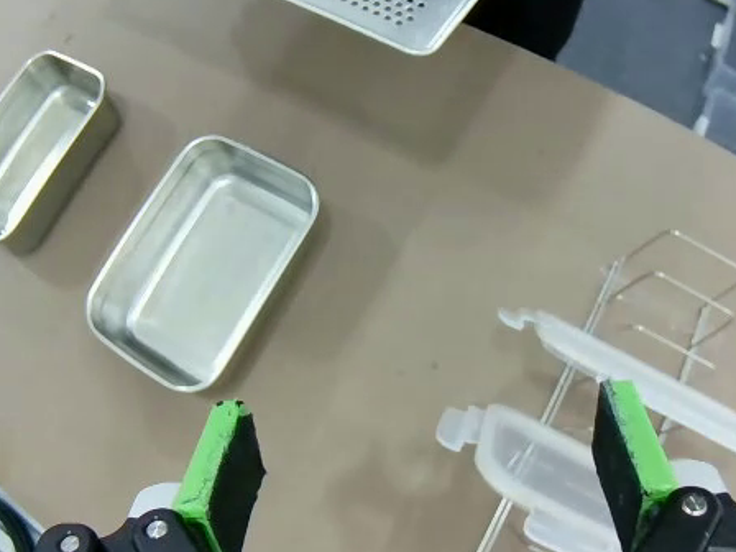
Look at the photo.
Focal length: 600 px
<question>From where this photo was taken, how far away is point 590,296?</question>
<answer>18.0 inches</answer>
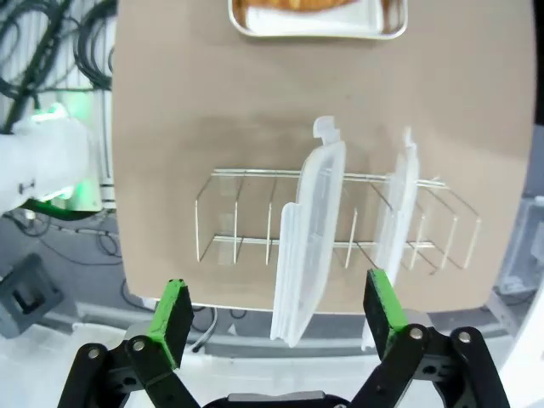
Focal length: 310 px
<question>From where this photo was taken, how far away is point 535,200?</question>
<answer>47.6 inches</answer>
